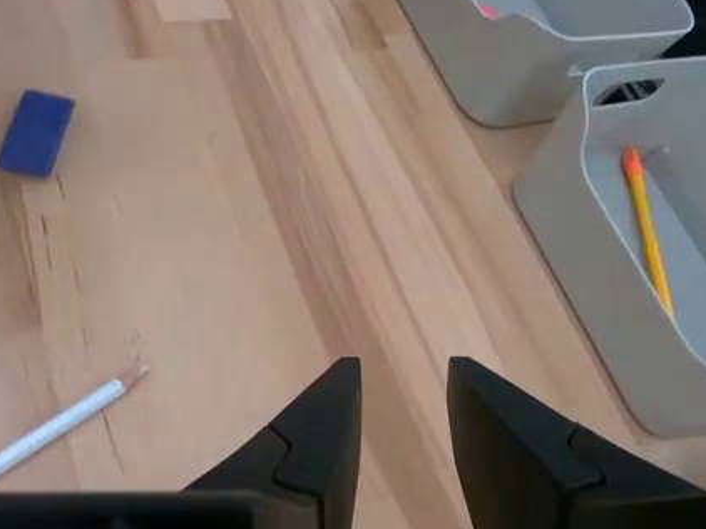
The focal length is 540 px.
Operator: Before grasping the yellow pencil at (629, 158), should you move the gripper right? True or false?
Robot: True
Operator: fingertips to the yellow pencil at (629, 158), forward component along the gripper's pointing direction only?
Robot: Roughly 28.0 cm ahead of the tips.
